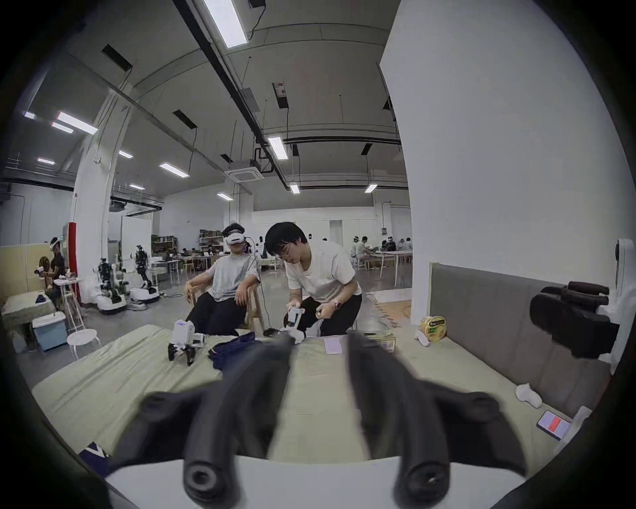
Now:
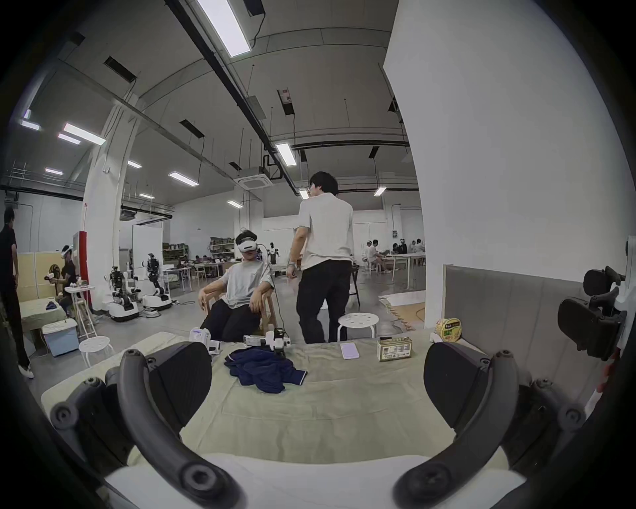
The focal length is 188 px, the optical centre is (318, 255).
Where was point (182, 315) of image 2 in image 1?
[170, 309]
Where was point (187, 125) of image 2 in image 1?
[180, 116]
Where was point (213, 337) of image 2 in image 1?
[197, 330]
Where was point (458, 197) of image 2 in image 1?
[447, 196]
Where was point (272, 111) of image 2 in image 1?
[266, 104]
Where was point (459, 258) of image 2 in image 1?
[445, 257]
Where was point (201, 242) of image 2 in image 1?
[190, 234]
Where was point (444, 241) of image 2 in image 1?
[431, 239]
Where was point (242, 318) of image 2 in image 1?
[227, 311]
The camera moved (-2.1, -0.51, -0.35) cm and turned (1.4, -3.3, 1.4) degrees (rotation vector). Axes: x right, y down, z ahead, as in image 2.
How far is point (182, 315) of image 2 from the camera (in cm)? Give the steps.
Match in image 1: (170, 309)
Lens distortion: too large to triangulate
Depth ≈ 265.5 cm
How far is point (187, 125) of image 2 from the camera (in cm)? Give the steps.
Match in image 1: (180, 116)
Lens distortion: too large to triangulate
Depth ≈ 409.7 cm
